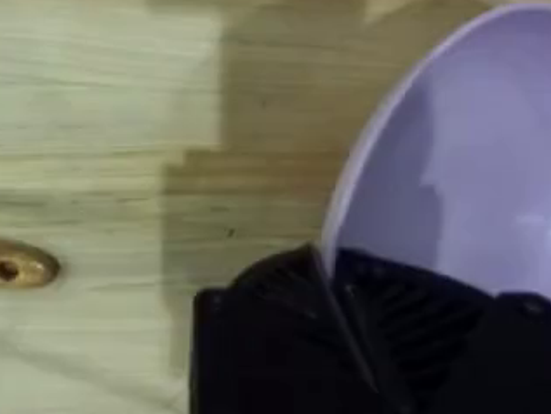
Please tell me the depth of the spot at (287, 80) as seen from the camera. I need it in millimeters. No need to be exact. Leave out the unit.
277
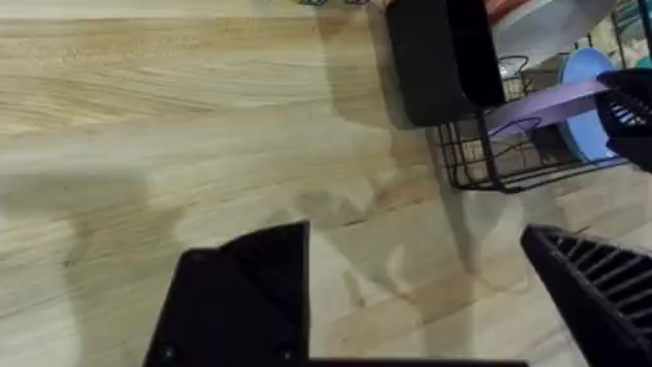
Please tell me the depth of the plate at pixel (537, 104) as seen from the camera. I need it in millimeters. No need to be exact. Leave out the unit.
510
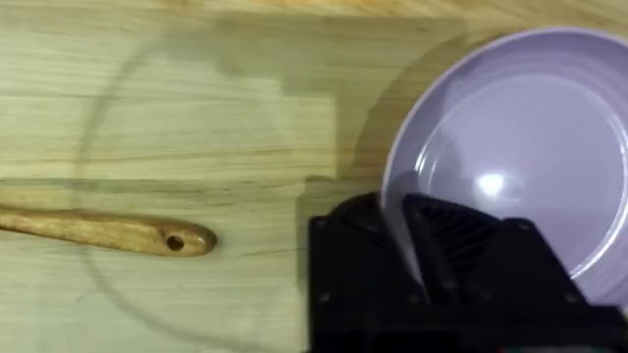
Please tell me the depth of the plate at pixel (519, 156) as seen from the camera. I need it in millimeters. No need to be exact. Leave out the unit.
202
